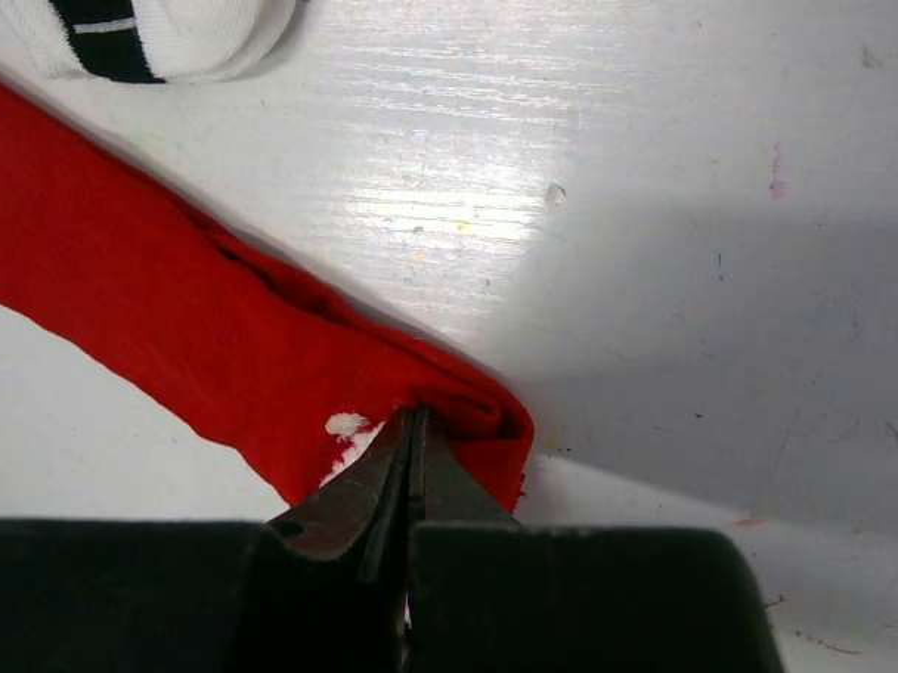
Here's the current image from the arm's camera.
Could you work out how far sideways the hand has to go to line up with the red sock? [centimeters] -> 10.4 left
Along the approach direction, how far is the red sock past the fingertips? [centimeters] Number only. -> 5.2
